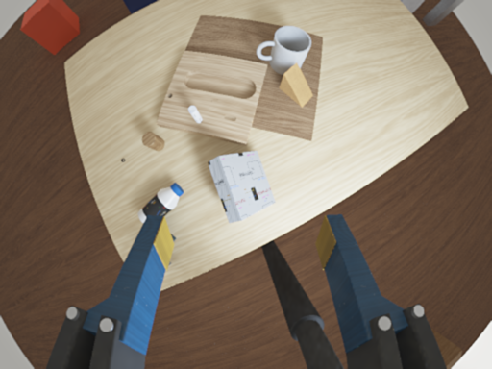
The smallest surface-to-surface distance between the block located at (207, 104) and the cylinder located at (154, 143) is 1.0 inches.
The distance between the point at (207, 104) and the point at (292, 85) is 7.5 inches.
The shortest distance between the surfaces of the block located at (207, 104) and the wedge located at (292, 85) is 1.6 inches.
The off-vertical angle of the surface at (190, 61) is 90 deg.
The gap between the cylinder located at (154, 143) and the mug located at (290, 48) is 11.3 inches.
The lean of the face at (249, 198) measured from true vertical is 41 deg.
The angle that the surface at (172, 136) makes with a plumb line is 90 deg.
